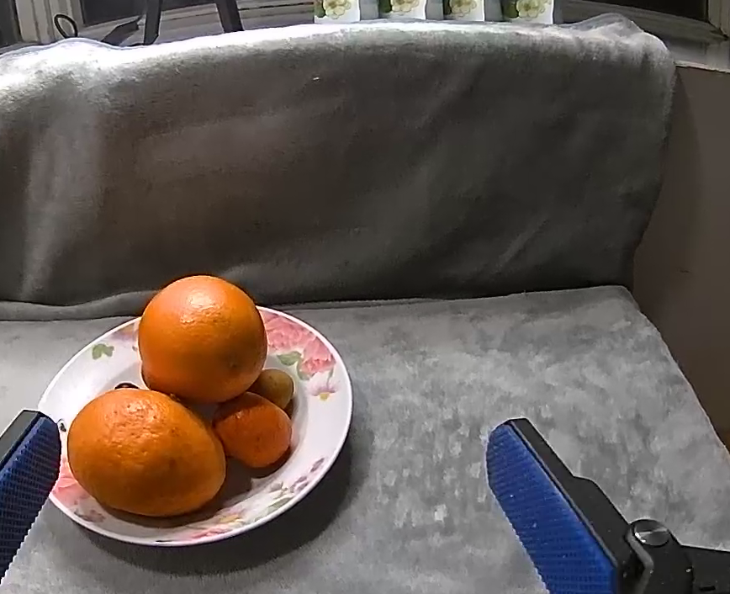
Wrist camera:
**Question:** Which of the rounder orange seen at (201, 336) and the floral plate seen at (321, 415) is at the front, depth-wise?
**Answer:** the rounder orange

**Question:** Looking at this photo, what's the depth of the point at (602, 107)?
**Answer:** about 31.8 cm

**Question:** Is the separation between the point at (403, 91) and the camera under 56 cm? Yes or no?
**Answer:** yes

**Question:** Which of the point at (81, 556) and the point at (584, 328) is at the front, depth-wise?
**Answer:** the point at (81, 556)

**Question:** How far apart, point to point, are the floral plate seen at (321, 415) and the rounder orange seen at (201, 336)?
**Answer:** about 7.9 cm

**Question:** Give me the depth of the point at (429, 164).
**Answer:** about 33.8 cm

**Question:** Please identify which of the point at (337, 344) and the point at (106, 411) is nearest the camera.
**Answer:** the point at (106, 411)

